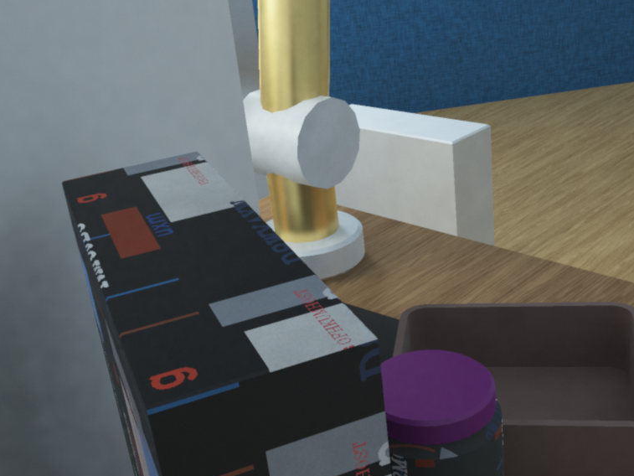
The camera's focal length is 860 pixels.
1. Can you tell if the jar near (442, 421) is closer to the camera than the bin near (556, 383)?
Yes
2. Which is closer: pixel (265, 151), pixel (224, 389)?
Pixel (224, 389)
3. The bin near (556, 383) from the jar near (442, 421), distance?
Approx. 26.5 cm
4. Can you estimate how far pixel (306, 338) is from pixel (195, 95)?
Approx. 37.5 cm
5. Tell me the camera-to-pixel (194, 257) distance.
Approx. 28.3 cm
